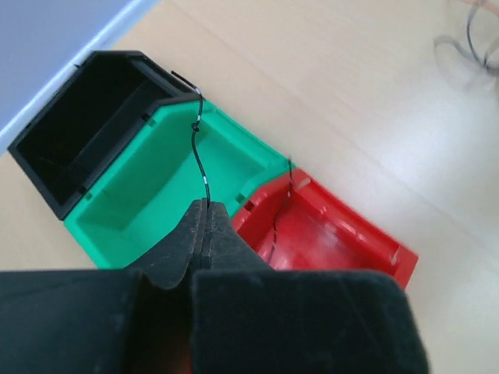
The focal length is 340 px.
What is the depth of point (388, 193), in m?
0.30
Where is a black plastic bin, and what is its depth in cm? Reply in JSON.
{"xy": [104, 104], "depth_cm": 39.9}
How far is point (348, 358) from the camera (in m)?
0.03
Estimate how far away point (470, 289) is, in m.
0.26
